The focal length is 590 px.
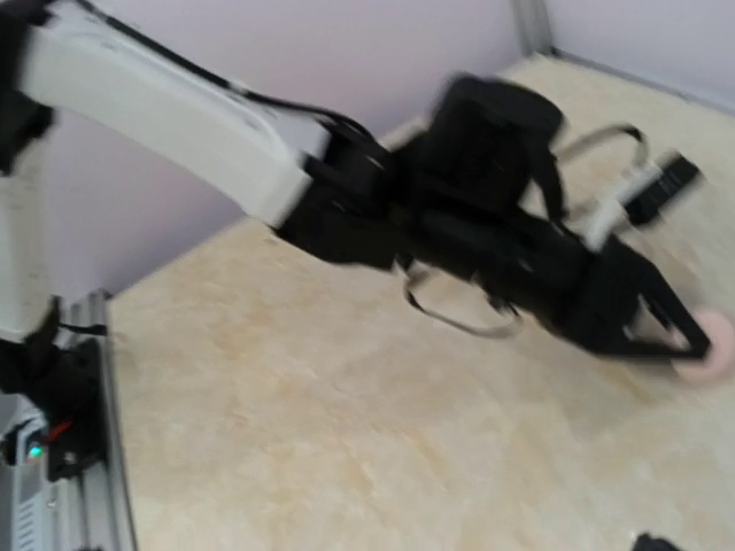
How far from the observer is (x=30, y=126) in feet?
1.14

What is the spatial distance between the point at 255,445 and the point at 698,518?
327 millimetres

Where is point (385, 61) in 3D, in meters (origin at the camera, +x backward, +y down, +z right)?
(-0.792, -0.300, 0.033)

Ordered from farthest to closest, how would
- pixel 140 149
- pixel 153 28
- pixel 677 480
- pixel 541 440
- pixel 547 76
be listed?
1. pixel 547 76
2. pixel 140 149
3. pixel 153 28
4. pixel 541 440
5. pixel 677 480

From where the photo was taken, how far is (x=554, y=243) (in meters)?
0.35

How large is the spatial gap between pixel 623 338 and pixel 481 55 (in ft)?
2.08

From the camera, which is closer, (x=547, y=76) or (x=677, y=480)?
(x=677, y=480)

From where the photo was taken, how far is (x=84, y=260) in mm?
745

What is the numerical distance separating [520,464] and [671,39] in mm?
548

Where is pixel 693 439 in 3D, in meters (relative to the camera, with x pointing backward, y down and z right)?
(-0.334, 0.103, 0.210)

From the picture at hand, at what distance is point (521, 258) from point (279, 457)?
0.24 meters

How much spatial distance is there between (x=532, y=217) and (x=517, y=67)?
545 millimetres

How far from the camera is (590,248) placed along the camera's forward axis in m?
0.34

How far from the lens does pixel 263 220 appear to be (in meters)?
0.34

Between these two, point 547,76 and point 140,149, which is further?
point 547,76

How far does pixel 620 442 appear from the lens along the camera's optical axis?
0.35 metres

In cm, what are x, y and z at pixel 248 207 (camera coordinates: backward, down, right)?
(-33.9, -4.0, -6.6)

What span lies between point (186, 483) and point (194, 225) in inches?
16.56

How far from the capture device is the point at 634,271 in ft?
1.08

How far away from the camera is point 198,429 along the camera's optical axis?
0.50 meters

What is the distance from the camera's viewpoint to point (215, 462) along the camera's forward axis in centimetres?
46.7

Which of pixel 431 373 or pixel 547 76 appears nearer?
pixel 431 373

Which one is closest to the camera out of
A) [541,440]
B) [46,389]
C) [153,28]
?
[541,440]
